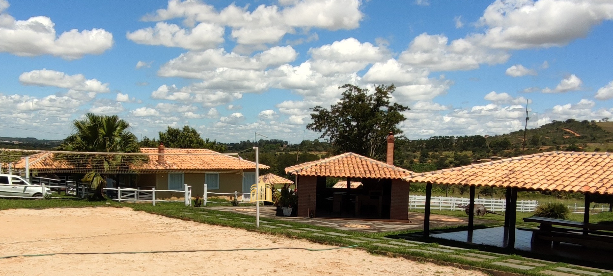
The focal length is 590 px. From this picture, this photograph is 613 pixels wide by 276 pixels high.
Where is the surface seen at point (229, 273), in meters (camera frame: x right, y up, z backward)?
(-1.48, -2.60, -11.06)

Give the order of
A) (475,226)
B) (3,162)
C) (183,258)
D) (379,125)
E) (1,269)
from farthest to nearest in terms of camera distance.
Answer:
1. (379,125)
2. (3,162)
3. (475,226)
4. (183,258)
5. (1,269)

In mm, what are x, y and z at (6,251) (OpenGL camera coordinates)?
(-6531, -2460, -12271)

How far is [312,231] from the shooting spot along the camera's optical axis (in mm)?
18502

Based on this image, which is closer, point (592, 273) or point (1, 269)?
point (1, 269)

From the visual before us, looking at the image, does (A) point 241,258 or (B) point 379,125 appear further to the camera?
(B) point 379,125

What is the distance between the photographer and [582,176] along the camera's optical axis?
1556 cm

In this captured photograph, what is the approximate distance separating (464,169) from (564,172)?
2643 millimetres

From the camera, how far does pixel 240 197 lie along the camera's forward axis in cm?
3524

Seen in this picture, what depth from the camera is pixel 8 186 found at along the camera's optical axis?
2695cm

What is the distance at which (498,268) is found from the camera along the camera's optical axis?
12.9 meters

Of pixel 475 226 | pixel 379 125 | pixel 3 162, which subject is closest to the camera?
pixel 475 226

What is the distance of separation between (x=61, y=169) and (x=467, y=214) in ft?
65.6

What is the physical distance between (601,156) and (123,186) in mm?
23674

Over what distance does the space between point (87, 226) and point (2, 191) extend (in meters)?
11.9

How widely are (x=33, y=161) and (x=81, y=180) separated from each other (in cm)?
284

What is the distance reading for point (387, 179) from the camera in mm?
25145

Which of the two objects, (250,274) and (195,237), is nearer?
(250,274)

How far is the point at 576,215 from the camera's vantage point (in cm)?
3466

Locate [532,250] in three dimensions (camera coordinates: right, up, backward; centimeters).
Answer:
(579, -296, -1564)

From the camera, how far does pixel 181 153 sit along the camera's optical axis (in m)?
35.5

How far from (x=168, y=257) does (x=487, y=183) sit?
27.2 ft

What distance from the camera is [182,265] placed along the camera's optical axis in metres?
11.7
